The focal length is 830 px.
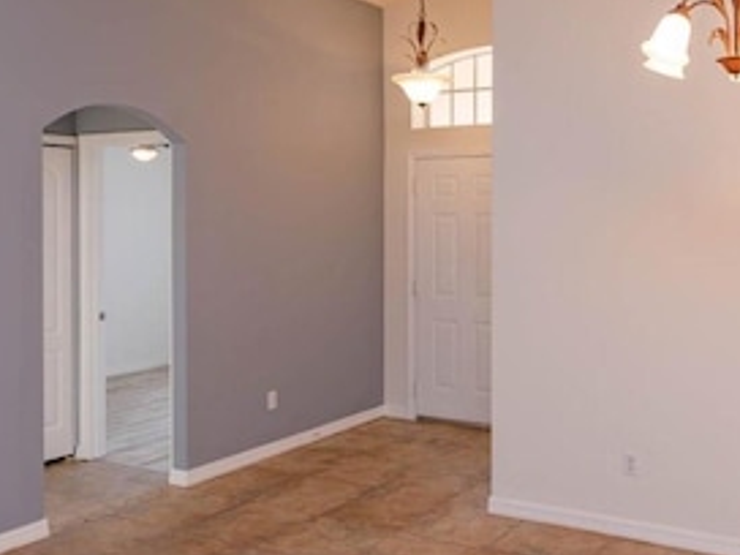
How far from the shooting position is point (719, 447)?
12.8ft

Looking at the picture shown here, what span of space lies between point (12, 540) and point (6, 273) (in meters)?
1.33

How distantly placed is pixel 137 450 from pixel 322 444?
1317 mm

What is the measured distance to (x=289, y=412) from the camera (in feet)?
20.1

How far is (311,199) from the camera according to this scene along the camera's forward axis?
6.23 meters

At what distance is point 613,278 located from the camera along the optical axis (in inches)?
164

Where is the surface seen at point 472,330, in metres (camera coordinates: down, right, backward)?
(0.42, 0.84, -6.58)

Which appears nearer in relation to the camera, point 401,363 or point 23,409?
point 23,409

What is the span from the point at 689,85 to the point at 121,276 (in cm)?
702

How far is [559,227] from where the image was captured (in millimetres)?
4343

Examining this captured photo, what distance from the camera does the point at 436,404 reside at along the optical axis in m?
6.79

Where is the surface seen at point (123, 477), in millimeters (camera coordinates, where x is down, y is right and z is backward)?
(1279, -1534, -5705)

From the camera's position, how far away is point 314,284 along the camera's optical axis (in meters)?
6.30

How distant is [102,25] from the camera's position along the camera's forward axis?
188 inches

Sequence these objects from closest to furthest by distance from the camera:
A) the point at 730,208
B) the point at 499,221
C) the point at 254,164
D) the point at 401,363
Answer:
the point at 730,208 → the point at 499,221 → the point at 254,164 → the point at 401,363

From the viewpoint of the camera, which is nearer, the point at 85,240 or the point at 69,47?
the point at 69,47

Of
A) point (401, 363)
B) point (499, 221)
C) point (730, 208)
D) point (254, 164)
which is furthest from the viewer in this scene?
point (401, 363)

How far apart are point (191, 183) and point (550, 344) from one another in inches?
96.0

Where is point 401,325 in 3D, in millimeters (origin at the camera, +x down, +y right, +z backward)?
(388, 292, -6900)

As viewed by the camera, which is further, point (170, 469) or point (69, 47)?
point (170, 469)

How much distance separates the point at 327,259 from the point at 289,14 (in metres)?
1.79

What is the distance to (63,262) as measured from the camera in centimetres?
605

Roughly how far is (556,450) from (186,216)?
8.68 feet
